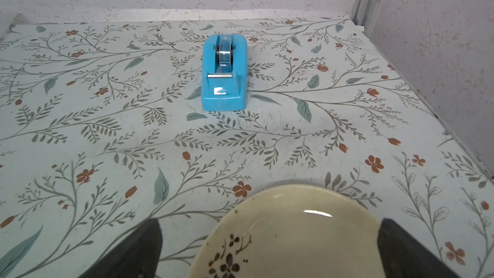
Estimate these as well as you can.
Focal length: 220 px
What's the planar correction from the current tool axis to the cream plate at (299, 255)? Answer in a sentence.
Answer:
It's 2.0 centimetres to the right and 7.2 centimetres down in the gripper's frame.
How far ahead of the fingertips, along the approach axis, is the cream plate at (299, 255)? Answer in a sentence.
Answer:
It's 3.6 centimetres.
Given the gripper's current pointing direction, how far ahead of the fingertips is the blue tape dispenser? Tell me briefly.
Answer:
16.2 centimetres along the approach axis.
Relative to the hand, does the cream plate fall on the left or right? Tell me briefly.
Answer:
Right, I think.
